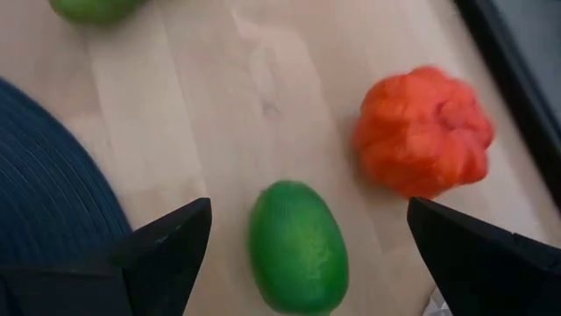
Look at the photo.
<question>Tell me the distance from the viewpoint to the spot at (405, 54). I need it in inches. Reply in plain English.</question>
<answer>In camera coordinates, the spot at (405, 54) has a depth of 9.0 in.</answer>
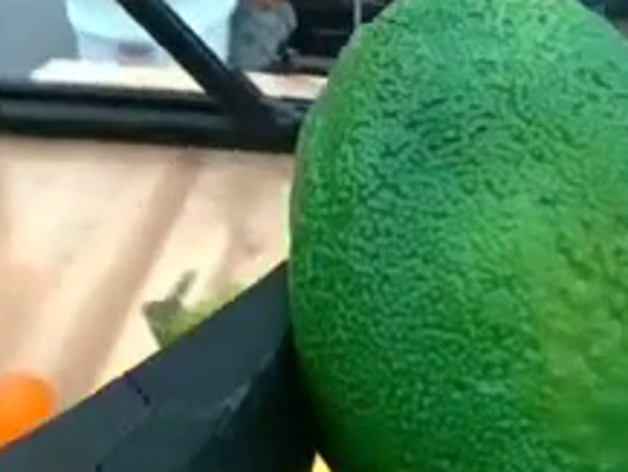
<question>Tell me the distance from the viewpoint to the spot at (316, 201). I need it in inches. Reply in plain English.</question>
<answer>In camera coordinates, the spot at (316, 201) has a depth of 3.4 in.</answer>
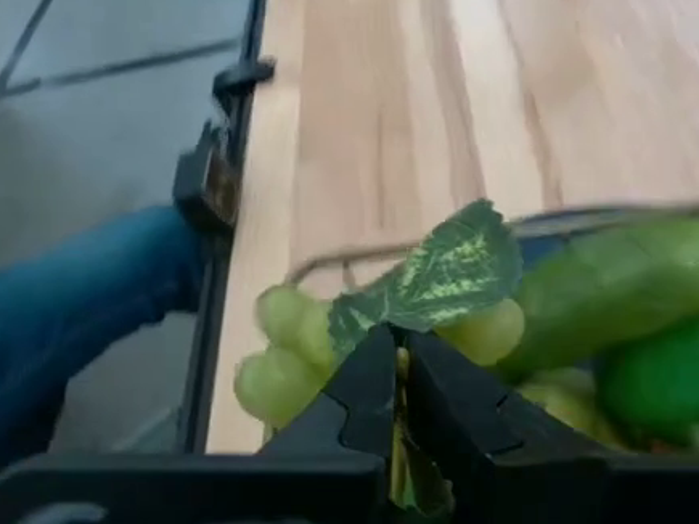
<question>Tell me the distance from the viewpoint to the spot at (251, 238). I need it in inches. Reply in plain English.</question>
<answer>In camera coordinates, the spot at (251, 238) has a depth of 15.0 in.</answer>
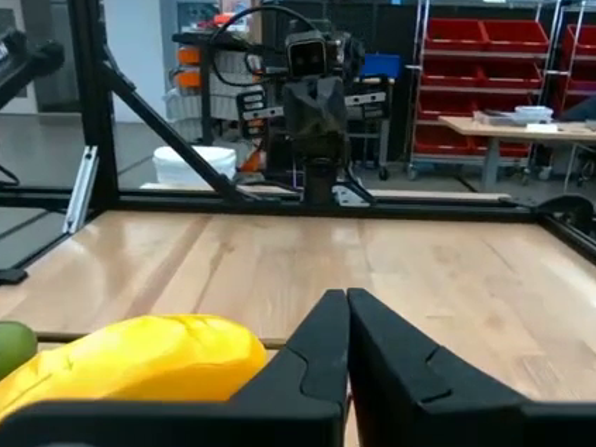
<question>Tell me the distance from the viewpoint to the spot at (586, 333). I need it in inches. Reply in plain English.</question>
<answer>In camera coordinates, the spot at (586, 333) has a depth of 17.1 in.</answer>
